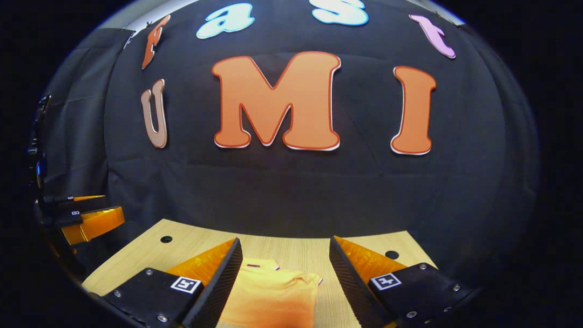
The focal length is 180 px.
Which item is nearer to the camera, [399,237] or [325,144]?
[325,144]

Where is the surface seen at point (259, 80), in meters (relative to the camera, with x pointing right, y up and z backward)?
(-0.082, 0.256, -0.414)

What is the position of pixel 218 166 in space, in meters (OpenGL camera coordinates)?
(-0.231, -0.008, -0.514)

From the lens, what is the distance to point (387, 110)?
412 millimetres

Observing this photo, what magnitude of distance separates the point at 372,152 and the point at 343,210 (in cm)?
22.9

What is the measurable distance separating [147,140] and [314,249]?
802 millimetres

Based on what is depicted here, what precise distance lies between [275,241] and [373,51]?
0.79 meters

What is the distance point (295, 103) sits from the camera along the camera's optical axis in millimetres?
429

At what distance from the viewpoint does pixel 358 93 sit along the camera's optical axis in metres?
0.41

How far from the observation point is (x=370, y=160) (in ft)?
1.53

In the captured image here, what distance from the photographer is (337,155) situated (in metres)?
0.47

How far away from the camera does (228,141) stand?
48.0 cm

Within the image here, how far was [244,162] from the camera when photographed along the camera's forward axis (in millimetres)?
500

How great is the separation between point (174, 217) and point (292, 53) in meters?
0.84

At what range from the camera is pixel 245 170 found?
20.07 inches

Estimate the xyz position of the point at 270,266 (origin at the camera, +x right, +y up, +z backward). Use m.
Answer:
(-0.058, -0.338, -0.422)

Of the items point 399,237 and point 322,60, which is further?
point 399,237

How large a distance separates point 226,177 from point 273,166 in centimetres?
16.4

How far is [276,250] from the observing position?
0.52 meters

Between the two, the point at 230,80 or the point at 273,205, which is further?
the point at 273,205

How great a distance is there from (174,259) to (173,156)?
0.41 m
